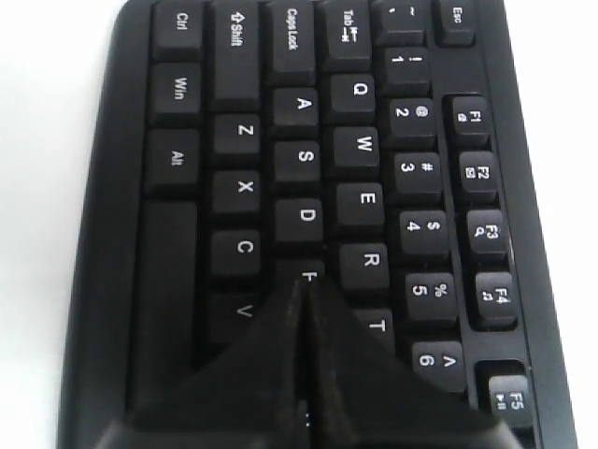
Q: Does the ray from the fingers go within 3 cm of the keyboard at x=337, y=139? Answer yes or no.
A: No.
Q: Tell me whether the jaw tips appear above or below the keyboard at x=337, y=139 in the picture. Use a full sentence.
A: The jaw tips appear below the keyboard at x=337, y=139 in the picture.
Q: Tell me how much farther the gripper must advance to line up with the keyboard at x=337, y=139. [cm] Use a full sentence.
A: The fingertips would come level with the keyboard at x=337, y=139 after a forward move of 4.4 cm.
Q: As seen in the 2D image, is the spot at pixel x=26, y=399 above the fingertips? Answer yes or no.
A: No.
